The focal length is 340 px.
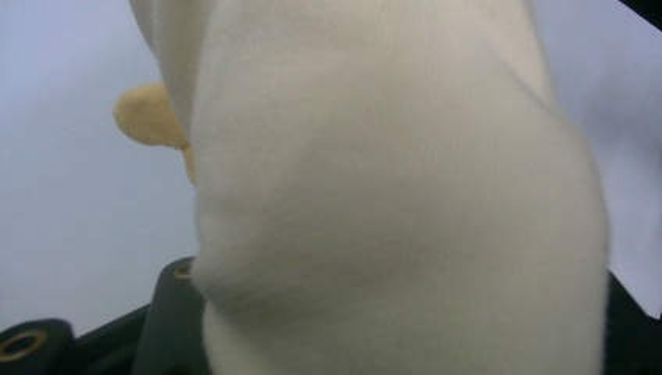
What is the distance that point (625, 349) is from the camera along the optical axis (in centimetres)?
6.2

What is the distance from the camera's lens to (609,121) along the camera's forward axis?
0.327 m

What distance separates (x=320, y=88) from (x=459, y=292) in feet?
0.126

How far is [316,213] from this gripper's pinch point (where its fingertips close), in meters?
0.063

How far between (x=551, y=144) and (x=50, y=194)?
247mm

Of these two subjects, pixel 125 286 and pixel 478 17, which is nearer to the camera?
pixel 478 17

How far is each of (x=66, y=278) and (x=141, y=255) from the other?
0.038m

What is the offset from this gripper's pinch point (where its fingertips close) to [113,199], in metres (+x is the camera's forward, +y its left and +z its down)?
(0.091, 0.142, -0.001)

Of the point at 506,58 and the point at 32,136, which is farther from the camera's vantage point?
the point at 32,136

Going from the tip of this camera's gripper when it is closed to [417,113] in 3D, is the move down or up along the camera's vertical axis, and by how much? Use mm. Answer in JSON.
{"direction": "up", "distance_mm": 19}

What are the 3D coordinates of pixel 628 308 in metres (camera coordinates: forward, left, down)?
(0.069, -0.061, 0.025)

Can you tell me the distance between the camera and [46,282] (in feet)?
0.596

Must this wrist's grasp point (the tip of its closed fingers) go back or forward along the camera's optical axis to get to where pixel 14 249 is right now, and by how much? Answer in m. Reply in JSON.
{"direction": "forward", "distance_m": 0.071}

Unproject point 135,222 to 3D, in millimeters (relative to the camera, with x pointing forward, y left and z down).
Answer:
(202, 118, 21)

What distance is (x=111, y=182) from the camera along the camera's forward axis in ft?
0.682

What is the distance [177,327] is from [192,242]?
0.151 metres

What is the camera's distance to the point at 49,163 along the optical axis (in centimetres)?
20.4

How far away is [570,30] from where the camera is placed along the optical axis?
0.367 metres

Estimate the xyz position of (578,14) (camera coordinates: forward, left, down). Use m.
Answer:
(0.380, -0.279, -0.195)

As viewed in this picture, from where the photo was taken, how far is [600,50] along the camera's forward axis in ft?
1.196

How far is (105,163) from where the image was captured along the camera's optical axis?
0.693 feet

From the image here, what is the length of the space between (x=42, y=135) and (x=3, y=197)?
0.043 metres

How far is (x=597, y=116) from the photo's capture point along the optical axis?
0.326 metres

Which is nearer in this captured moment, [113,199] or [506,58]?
[506,58]

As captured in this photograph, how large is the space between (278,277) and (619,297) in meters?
0.072
